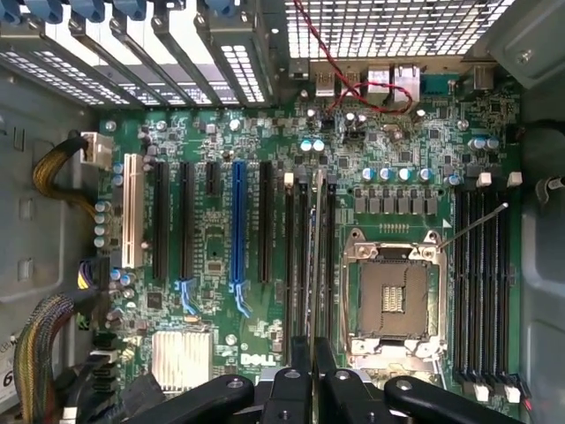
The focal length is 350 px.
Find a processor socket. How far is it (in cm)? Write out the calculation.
Location: (393, 297)
Edges: (393, 242), (393, 362)
Size in pixels = 362 - 242 = 120 px
Physical size ~ 8.7 cm
Depth = focal length * physical size / size in pixels = 350 * 8.7 / 120 = 25.4 cm
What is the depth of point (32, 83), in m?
0.219
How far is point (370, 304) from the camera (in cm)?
25.9
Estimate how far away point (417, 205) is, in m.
0.252
